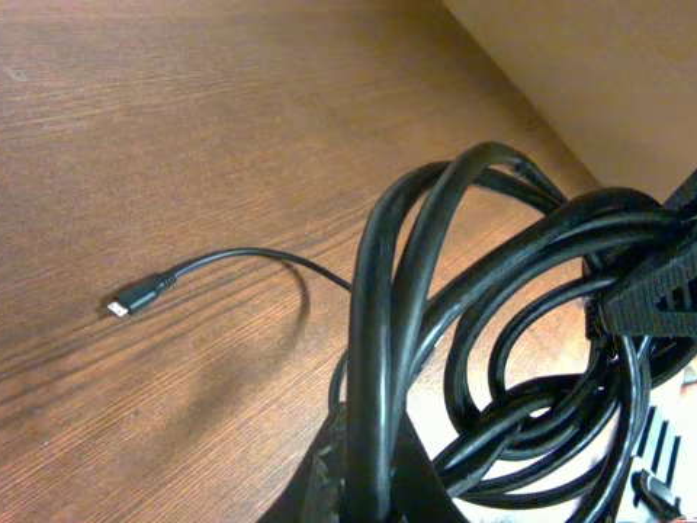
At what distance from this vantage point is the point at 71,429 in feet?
0.84

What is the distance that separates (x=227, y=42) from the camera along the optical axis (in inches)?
18.84

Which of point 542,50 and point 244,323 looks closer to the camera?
point 244,323

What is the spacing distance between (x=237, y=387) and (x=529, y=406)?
8.30 inches

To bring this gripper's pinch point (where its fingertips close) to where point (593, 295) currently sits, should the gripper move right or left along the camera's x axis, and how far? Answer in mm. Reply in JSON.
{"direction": "right", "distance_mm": 74}

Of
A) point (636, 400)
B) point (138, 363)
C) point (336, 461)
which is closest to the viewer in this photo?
point (336, 461)

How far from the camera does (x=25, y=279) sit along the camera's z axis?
0.925 feet

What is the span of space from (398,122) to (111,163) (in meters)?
0.33

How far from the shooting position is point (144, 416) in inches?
10.84

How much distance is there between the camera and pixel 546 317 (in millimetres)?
507

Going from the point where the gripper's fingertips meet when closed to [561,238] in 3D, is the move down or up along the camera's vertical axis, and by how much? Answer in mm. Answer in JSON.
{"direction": "up", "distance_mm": 40}

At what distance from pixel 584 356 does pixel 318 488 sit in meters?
0.52

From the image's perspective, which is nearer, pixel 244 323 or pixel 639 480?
pixel 244 323

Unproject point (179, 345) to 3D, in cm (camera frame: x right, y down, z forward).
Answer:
(-10.7, 5.3, 30.5)

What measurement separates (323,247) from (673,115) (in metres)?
0.61

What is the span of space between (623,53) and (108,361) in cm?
78.3

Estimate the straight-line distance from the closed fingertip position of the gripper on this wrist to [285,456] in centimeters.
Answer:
22.9

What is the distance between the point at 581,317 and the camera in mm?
540

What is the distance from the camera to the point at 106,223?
32.3cm

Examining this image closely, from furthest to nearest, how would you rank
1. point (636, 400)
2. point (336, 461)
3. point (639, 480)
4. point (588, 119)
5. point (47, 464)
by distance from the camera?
point (588, 119), point (639, 480), point (47, 464), point (636, 400), point (336, 461)

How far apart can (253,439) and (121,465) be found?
0.07 meters

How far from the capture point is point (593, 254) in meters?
0.14

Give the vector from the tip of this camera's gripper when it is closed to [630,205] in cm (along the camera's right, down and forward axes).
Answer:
(7.8, -5.0, 3.8)

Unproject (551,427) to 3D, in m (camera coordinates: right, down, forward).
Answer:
(0.066, 0.054, 0.148)

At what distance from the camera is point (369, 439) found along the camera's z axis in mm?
68

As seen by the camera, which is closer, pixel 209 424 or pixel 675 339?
pixel 675 339

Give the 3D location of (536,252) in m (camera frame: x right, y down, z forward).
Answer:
(0.049, -0.002, 0.121)
